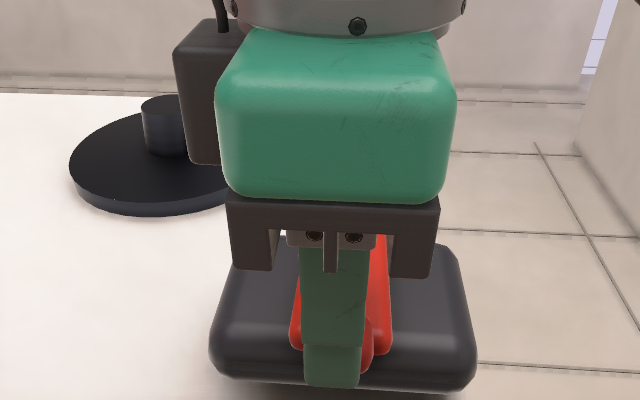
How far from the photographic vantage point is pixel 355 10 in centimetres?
10.6

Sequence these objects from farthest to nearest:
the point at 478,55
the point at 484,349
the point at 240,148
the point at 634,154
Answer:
1. the point at 478,55
2. the point at 634,154
3. the point at 484,349
4. the point at 240,148

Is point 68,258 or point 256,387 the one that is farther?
point 68,258

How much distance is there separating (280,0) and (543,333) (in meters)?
1.31

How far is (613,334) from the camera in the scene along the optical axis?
123.1 cm

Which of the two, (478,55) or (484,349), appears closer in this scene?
(484,349)

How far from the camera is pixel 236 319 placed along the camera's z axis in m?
0.24

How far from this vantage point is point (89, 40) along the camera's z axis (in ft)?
8.31

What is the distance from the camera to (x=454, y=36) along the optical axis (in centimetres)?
237.9

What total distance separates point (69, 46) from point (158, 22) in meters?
0.51

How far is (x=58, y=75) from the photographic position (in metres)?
2.66

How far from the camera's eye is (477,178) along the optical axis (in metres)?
1.82

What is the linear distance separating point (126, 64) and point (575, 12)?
7.151 ft

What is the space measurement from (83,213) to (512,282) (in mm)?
1234

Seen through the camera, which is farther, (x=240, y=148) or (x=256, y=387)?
(x=256, y=387)

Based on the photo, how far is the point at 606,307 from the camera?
1.30 metres

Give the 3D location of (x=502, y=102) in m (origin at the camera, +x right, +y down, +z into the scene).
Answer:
(0.858, -0.458, 2.365)

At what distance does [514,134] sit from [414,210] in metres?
2.16

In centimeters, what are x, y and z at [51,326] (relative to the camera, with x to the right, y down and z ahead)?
(-16.2, 7.6, 30.3)

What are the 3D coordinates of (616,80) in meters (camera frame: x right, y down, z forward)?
(1.002, -0.404, 1.701)

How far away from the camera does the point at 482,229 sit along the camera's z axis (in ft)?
5.14

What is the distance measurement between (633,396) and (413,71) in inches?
50.31

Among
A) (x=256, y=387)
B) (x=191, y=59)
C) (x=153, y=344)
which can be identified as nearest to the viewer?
(x=191, y=59)
